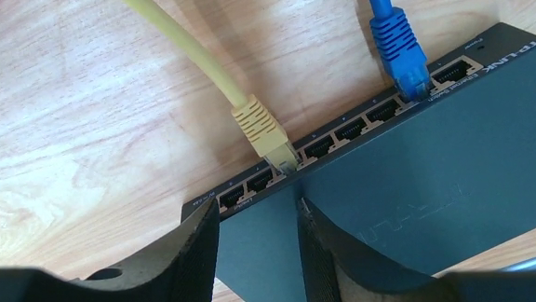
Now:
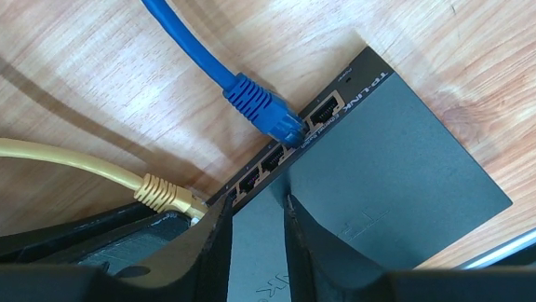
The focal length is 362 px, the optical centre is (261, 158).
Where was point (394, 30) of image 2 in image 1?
[534, 14]
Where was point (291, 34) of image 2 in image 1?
out of view
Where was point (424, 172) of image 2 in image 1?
[525, 158]
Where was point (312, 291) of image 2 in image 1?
on the gripper
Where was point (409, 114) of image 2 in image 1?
out of view
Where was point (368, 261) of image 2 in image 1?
on the gripper
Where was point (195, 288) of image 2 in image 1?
on the gripper
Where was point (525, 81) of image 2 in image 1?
out of view
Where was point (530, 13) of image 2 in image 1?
out of view
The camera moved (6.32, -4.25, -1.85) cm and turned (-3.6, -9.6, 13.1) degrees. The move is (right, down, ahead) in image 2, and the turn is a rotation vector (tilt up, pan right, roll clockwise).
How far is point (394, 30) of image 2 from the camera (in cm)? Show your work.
In image 1: (534, 14)
Lens distortion: too large to triangulate
Depth ≈ 13.7 cm
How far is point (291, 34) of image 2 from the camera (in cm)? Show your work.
In image 1: out of view, so can't triangulate
Depth ≈ 13.4 cm
